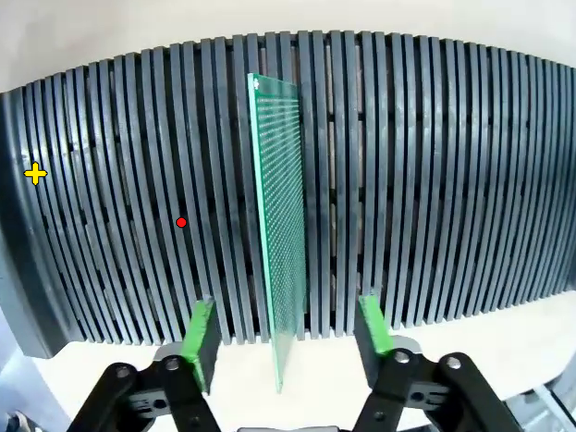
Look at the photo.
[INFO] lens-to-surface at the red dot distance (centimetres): 18.0
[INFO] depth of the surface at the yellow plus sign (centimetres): 16.3
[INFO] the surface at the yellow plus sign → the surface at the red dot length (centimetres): 10.2
